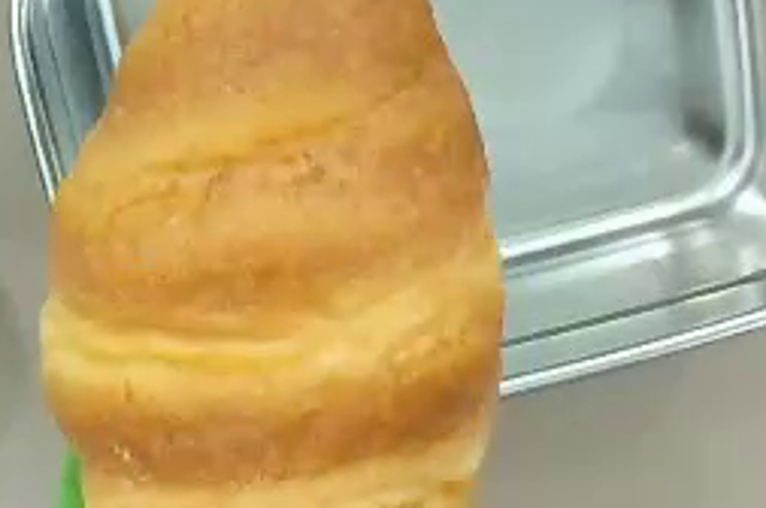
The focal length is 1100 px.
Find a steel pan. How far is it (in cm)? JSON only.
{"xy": [740, 86], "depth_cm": 26.9}
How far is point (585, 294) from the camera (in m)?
0.258
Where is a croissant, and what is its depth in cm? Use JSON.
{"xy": [270, 328], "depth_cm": 9.9}
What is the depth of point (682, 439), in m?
0.309
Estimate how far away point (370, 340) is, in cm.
9.9
